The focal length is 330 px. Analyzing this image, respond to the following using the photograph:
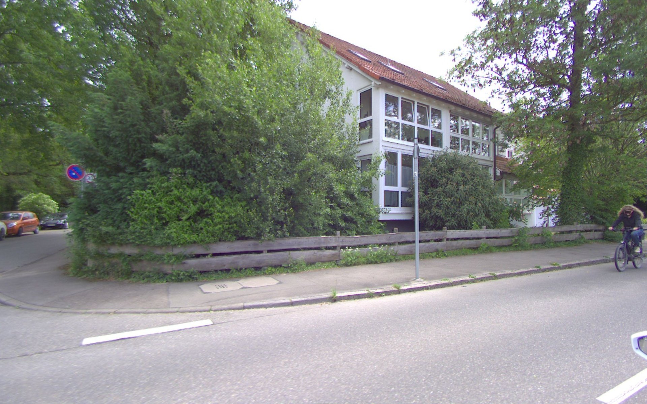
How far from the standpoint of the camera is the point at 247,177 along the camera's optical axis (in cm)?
800

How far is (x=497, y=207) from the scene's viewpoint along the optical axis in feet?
43.0

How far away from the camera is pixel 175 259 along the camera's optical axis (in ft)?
23.1

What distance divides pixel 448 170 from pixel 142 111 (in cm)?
1085

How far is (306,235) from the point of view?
8.46 meters

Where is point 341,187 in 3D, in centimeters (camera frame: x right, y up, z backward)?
(46, 50, -1014)

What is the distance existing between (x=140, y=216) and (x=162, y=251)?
906 millimetres

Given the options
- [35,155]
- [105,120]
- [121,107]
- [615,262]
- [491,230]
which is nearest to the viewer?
[121,107]

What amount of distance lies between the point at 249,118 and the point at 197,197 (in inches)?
79.7

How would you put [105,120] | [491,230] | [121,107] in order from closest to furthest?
[121,107]
[105,120]
[491,230]

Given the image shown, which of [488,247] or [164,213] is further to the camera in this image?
[488,247]

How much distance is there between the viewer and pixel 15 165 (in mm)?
32615

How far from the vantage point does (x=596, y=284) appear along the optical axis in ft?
22.5

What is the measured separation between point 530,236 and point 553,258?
3.72m

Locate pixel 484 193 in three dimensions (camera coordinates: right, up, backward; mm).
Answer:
(6014, 399, -12578)

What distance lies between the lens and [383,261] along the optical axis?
8.84 metres

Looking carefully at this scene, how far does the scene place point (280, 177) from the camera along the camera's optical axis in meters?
8.39

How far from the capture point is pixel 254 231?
8.06 m

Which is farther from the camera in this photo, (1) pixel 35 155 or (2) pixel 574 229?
(1) pixel 35 155

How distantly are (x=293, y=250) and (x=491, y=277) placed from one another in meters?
4.72

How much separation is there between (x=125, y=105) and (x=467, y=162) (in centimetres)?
1148

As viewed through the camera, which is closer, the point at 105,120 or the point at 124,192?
the point at 124,192

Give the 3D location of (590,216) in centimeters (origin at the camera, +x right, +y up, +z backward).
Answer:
(1276, -59, -1603)
